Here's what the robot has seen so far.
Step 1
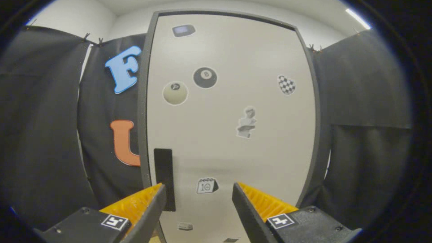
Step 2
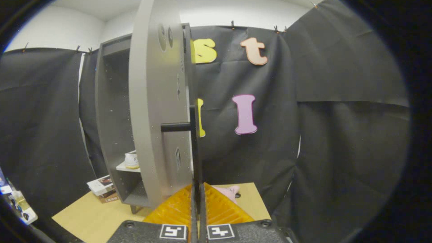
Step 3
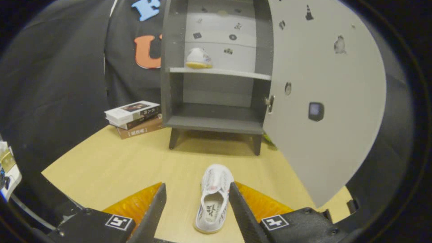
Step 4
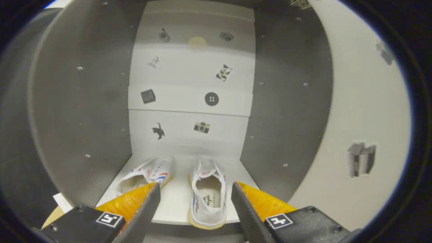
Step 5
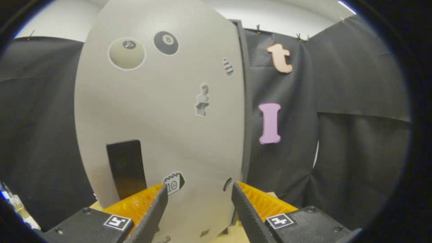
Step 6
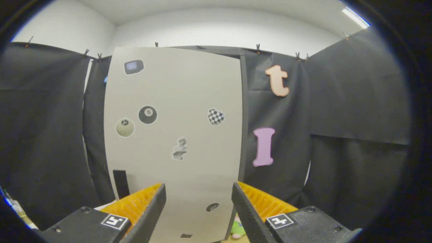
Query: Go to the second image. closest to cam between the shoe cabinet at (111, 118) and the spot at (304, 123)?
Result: The shoe cabinet at (111, 118).
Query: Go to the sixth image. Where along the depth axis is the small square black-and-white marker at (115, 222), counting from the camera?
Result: 1.8 in.
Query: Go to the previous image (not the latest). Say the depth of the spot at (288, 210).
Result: 3.0 in.
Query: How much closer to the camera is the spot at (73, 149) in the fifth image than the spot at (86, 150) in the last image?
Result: 5.6 in.
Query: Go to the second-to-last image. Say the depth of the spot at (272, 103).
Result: 35.2 in.
